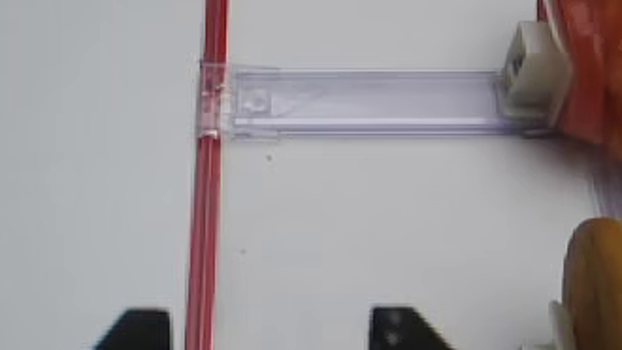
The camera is 33.0 cm above the table.
